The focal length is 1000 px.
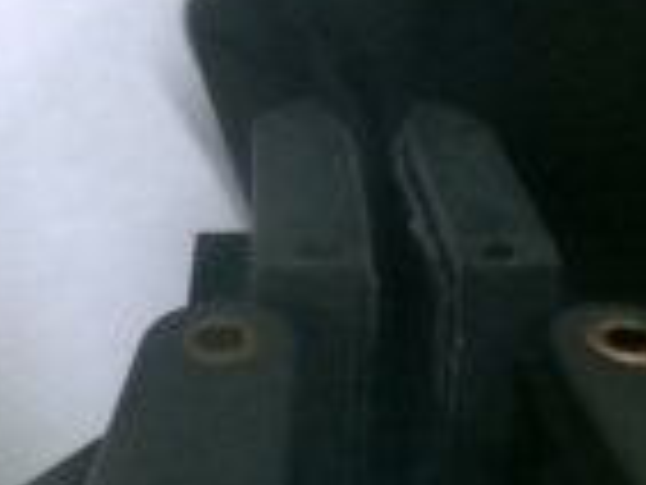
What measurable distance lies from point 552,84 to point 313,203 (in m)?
0.045

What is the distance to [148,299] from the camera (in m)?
0.124

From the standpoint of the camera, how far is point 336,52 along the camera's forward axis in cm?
11.6

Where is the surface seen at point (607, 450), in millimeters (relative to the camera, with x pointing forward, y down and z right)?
(63, 12, 17)

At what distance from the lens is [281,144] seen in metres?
0.093

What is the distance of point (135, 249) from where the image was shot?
12.7cm

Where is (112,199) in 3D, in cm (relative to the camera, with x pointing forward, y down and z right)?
(12.9, -0.6, -2.8)

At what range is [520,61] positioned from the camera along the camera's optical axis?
11.9cm

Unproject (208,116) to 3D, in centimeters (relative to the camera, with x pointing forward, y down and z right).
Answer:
(12.4, -1.6, -1.4)

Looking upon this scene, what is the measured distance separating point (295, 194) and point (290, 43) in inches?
1.57

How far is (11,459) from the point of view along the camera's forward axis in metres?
0.119

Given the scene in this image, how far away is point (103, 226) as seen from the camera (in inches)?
5.04

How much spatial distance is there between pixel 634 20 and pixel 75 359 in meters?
0.080

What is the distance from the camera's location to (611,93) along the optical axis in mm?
114

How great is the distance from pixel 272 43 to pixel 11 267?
4.4 cm

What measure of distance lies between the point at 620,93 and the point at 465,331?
0.159 ft

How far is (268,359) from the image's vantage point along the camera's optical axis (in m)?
0.070

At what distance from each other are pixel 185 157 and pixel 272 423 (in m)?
0.071
